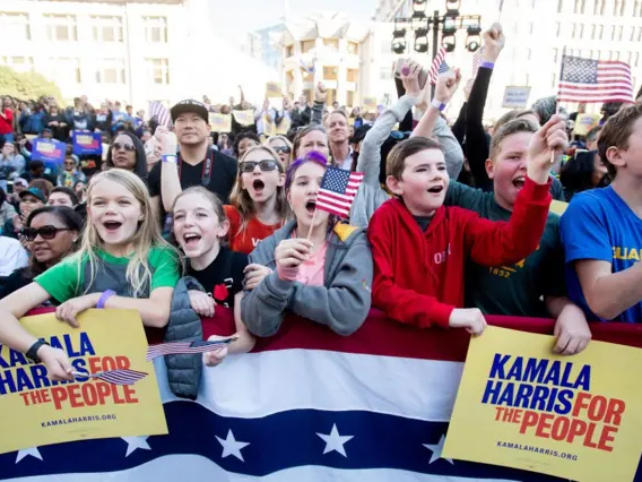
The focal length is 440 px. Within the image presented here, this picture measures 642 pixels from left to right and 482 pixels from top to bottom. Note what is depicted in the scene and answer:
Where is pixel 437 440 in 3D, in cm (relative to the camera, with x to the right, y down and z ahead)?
(54, 92, 204)

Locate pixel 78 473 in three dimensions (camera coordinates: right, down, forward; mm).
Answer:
(-1164, 1115, 2081)

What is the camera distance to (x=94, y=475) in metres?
2.09

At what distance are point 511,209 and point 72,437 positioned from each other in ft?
8.18

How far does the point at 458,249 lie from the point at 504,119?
1232mm

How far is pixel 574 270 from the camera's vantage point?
78.4 inches

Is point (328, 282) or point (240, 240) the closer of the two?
point (328, 282)

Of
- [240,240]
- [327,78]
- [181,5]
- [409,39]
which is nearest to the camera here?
[240,240]

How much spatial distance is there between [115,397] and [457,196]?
2137 millimetres

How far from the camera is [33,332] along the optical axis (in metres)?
1.93

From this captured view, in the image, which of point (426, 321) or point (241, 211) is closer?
point (426, 321)

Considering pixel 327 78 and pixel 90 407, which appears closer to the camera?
pixel 90 407

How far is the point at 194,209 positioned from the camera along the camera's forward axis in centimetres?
236

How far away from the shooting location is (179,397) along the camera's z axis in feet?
6.78

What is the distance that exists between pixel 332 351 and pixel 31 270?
2330mm

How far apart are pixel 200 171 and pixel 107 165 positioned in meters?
1.69

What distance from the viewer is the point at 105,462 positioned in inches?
82.2

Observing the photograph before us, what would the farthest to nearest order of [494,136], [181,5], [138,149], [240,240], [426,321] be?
1. [181,5]
2. [138,149]
3. [240,240]
4. [494,136]
5. [426,321]

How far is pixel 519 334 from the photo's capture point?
1.86 metres

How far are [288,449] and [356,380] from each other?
18.5 inches

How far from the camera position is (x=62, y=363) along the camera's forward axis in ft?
6.25

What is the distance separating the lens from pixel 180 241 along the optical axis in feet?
7.73

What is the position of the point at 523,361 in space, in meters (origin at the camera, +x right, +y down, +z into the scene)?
(0.86, 0.51, 1.88)
